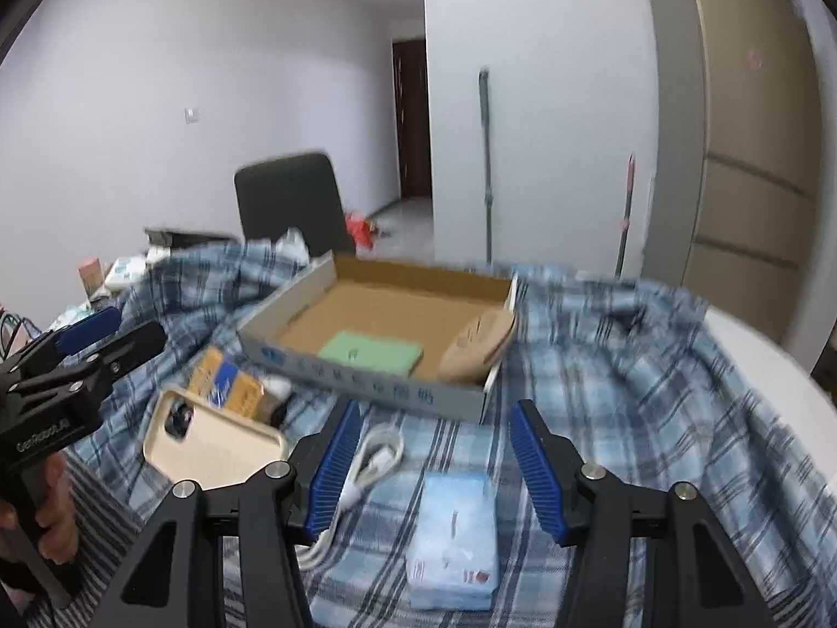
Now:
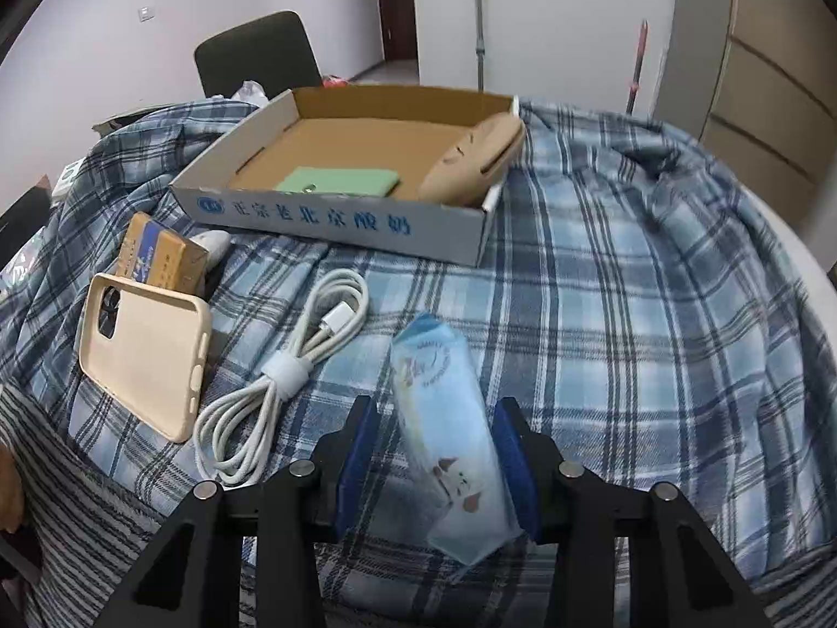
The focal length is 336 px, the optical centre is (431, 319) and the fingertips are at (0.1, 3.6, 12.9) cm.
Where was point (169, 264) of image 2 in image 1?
[247, 402]
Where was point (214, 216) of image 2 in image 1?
[273, 363]
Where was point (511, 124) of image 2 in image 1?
[507, 317]
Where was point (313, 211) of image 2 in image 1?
[362, 379]
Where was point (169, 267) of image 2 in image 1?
[248, 404]
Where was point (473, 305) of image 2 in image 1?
[477, 453]
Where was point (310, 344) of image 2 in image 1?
[362, 476]
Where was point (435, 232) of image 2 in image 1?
[451, 403]
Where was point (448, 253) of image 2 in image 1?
[459, 414]
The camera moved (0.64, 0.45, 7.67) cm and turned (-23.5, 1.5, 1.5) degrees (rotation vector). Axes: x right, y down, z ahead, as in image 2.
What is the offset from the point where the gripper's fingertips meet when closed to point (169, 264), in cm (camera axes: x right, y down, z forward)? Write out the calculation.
Same point in image 1: (247, 402)
Lens distortion: too large to triangulate
Estimated depth ~ 14.6 cm
Right of the camera ~ -14.9 cm
Down from the camera ~ -3.1 cm
Offset = (right, down, depth) - fingertips = (-14.9, -3.1, 14.6) - (0.1, 3.6, 12.9) = (-15.0, -6.7, 1.7) cm
Is that point where the fingertips would close? no
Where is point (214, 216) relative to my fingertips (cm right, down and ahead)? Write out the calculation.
Same point in image 1: (273, 363)
Lens distortion: too large to triangulate
Estimated depth ~ 20.4 cm
Right of the camera ~ -16.2 cm
Down from the camera ~ -7.7 cm
Offset = (right, down, depth) - fingertips = (-16.2, -7.7, 20.4) - (0.1, 3.6, 12.9) = (-16.3, -11.3, 7.5) cm
Is that point where the fingertips would close? no
